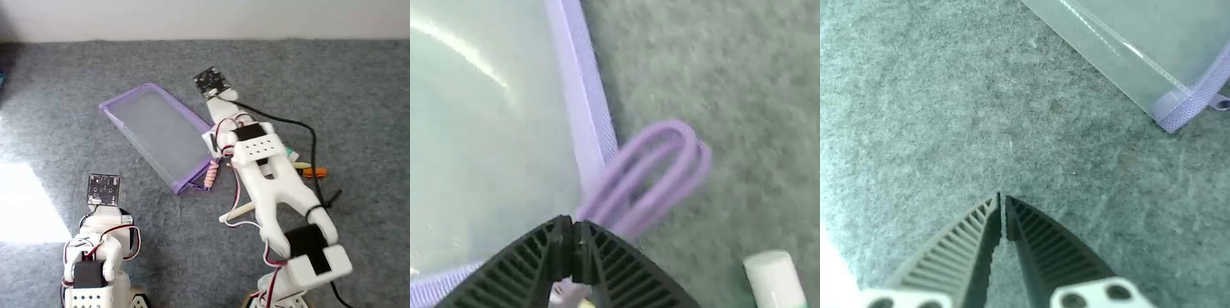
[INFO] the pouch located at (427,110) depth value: 179 mm
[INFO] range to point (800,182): 198 mm
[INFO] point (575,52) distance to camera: 190 mm
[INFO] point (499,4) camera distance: 192 mm
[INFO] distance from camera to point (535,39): 192 mm
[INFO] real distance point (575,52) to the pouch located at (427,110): 71 mm
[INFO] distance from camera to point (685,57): 201 mm
